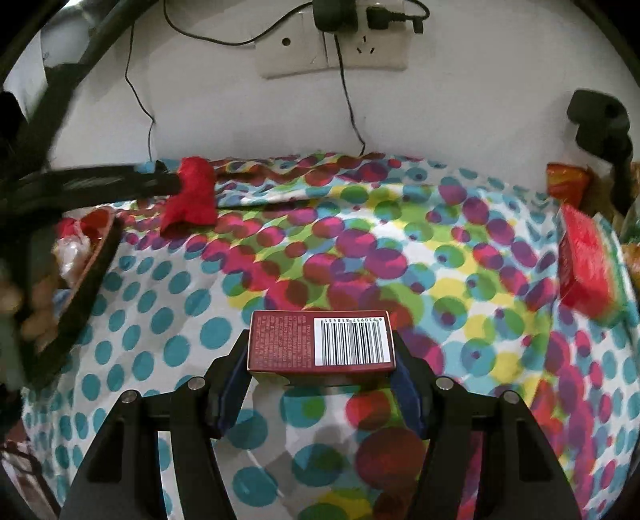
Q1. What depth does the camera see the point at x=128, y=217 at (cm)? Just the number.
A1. 26.9

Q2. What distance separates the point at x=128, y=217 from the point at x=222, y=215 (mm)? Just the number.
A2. 176

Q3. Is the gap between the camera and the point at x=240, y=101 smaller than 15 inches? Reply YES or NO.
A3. YES.

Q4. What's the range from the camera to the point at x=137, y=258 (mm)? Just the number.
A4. 221

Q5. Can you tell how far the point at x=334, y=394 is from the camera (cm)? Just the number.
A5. 11.7

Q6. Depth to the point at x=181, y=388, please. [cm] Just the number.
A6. 6.8

